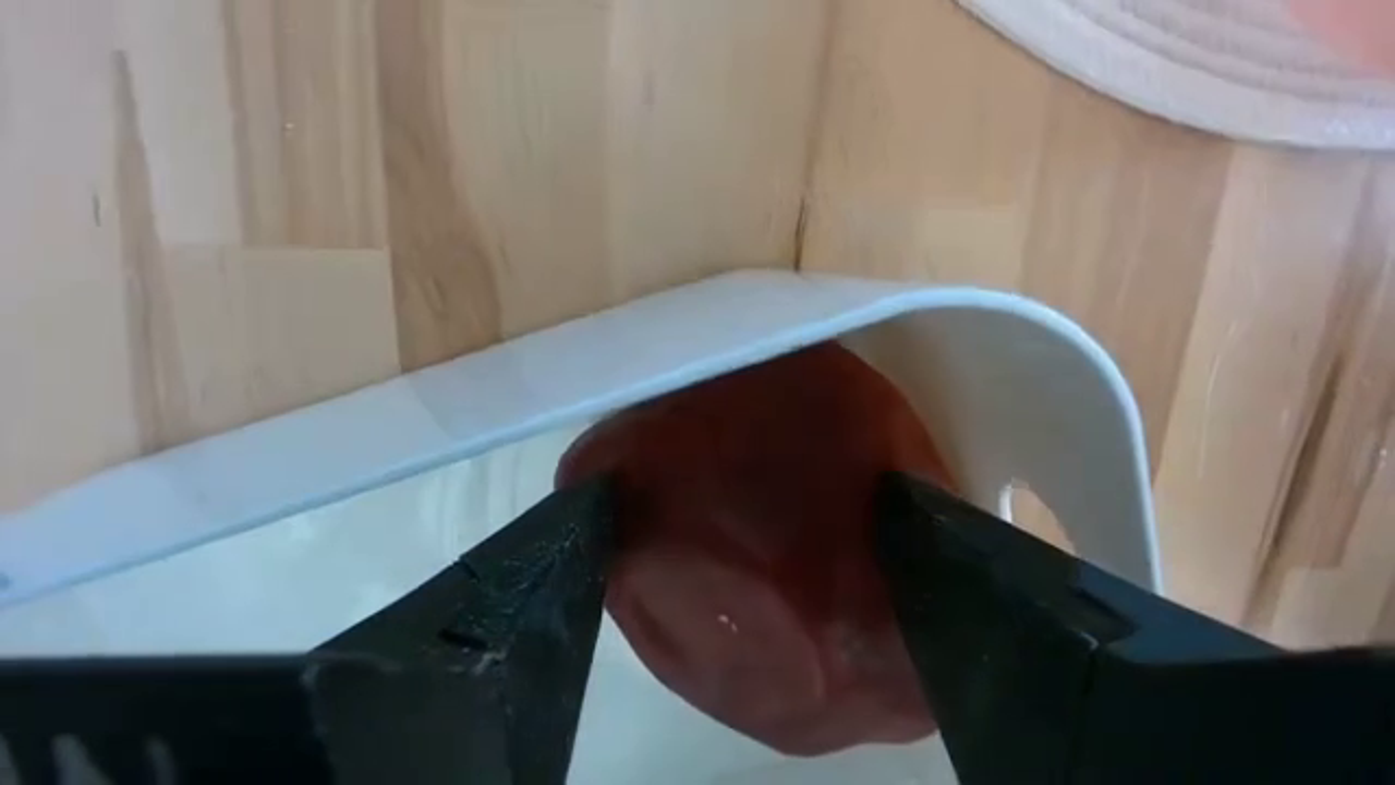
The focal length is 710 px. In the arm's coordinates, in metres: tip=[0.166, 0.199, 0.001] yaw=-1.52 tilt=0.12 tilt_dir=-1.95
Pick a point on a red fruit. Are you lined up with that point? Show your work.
Red fruit: pixel (748, 602)
Spot straight below the gripper: (765, 515)
Offset right in the image: about -0.004 m
Offset up in the image: about -0.006 m
Image right, in the arm's axes = (cos(yaw), sin(yaw)) = (cos(-1.52), sin(-1.52)) = (0.051, -0.999)
Image up, in the arm's axes = (-sin(yaw), cos(yaw)) = (0.999, 0.051)
Move = offset right * image right + offset up * image up = -0.004 * (0.051, -0.999) + (-0.006) * (0.999, 0.051) = (-0.006, 0.004) m
New position = tip + move = (0.166, 0.199) + (-0.006, 0.004) = (0.160, 0.203) m
Length of the move = sqrt((-0.006)^2 + 0.004^2) = 0.007 m
Lined up (within 0.02 m)? 0.007 < 0.02, so yes
